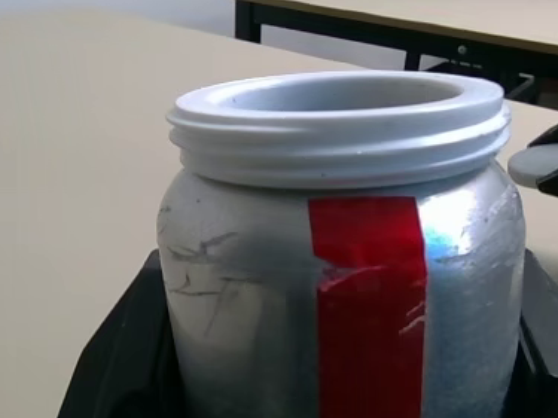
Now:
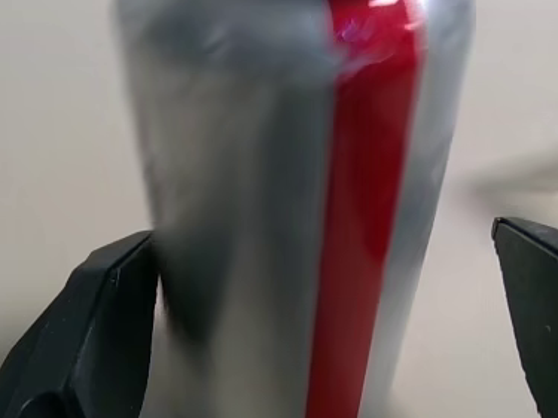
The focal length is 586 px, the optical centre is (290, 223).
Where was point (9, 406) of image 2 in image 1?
on the gripper
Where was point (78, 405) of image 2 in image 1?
on the gripper
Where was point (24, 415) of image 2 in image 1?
on the gripper
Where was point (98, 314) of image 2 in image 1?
on the gripper
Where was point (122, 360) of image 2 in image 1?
on the gripper
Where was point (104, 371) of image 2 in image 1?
on the gripper
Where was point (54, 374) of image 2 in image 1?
on the gripper
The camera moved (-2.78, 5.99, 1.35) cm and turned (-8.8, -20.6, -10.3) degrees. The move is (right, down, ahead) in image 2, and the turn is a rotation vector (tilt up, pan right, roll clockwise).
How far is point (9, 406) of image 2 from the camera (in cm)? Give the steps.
Match in image 1: it moves with the camera, so can't triangulate
Depth by eye ≈ 7.6 cm
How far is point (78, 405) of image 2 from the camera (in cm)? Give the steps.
Match in image 1: it moves with the camera, so can't triangulate
Depth by eye ≈ 8.1 cm
